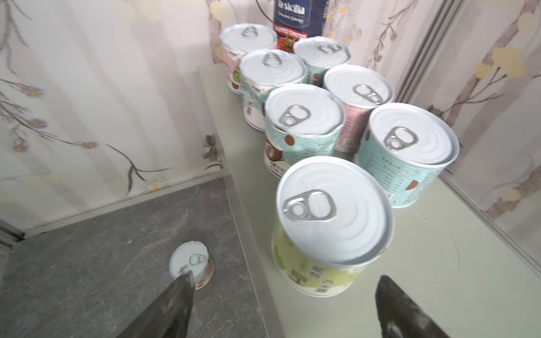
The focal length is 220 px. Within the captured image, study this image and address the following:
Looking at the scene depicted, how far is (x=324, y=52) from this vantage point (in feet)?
0.871

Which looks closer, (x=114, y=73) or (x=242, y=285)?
(x=114, y=73)

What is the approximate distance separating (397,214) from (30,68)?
1.862 ft

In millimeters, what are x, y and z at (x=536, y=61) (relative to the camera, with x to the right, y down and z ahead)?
(619, -234, 453)

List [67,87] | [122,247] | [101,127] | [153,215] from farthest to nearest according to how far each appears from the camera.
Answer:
[153,215], [122,247], [101,127], [67,87]

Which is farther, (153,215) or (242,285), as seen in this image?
(153,215)

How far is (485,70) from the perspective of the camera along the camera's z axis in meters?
0.544

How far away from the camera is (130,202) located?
2.007 feet

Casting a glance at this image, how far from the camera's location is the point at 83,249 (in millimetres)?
534

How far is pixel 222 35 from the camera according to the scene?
0.281m

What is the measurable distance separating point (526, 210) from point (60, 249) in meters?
1.174

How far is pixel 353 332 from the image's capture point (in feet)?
0.493

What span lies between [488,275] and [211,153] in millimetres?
602

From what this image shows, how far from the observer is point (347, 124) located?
0.221 m

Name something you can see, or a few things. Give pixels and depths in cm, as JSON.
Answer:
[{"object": "pink can", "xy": [190, 263], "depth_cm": 45.8}, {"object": "green-labelled can", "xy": [330, 226], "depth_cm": 13.2}]

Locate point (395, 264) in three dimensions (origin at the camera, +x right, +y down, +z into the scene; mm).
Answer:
(104, 73, 176)

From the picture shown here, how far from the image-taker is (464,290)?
16.5 cm

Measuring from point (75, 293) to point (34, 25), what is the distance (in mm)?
460
